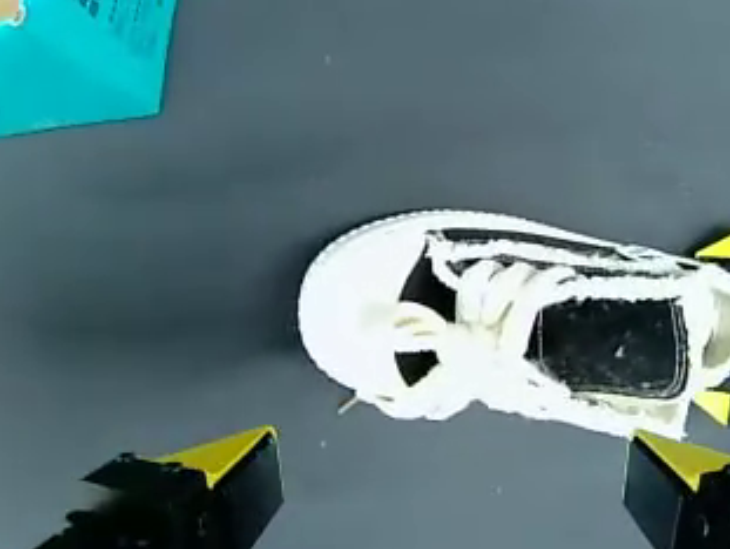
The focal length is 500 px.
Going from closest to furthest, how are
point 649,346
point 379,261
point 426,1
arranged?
point 649,346 → point 379,261 → point 426,1

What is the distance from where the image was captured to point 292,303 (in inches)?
10.72

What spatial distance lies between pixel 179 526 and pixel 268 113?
0.237 m

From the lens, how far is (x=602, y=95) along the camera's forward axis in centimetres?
26.8

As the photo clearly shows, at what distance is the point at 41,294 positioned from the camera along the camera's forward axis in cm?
27.1

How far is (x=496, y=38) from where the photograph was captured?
10.47 inches

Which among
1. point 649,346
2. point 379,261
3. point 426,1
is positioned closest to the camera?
point 649,346

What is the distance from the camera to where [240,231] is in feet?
0.887

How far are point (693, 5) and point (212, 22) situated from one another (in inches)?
13.14

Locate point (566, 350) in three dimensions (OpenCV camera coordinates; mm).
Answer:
(82, 32, 190)

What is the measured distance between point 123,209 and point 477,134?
0.212 m

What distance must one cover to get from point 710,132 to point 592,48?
0.341 ft

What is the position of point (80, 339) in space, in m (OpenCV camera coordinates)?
(-0.179, 0.040, 0.272)

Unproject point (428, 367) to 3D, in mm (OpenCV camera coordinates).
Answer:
(27, 41, 215)

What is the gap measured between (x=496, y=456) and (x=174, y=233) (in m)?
0.229

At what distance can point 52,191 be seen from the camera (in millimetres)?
268

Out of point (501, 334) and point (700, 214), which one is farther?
point (700, 214)

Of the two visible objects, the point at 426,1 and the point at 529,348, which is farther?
the point at 426,1

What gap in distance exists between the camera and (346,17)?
0.265m

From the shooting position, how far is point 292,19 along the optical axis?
0.870 feet

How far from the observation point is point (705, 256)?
0.843 feet

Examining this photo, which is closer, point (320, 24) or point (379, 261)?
point (379, 261)

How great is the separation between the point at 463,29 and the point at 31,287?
1.033 ft
